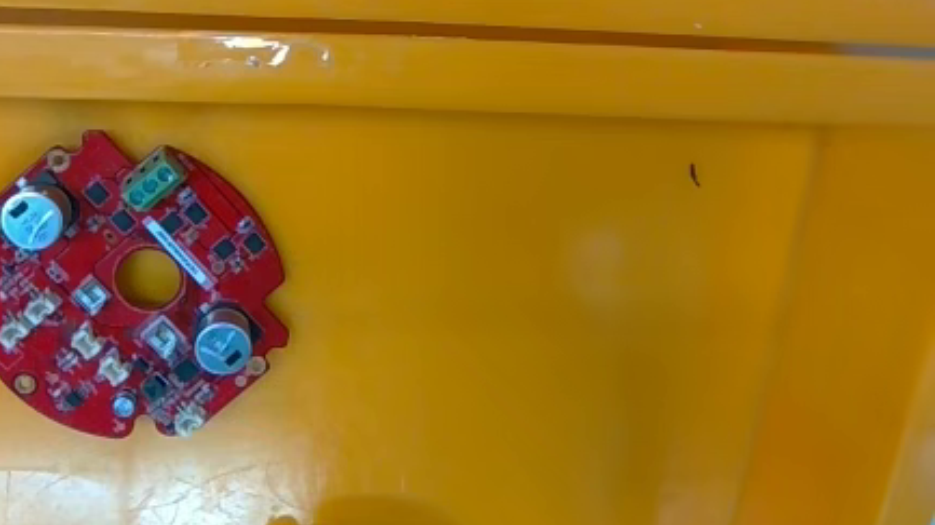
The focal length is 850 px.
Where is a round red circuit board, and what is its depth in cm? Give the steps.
Position in the image: (65, 331)
Endpoints: (24, 174), (223, 407)
Apparent span = sqrt((223 - 24)**2 + (407 - 174)**2) = 306 px
Actual span ~ 9.1 cm
Depth = focal length * actual span / apparent span = 850 * 9.1 / 306 = 25.3 cm
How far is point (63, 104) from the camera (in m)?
0.240
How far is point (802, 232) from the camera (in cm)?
26.1
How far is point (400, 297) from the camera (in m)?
0.265
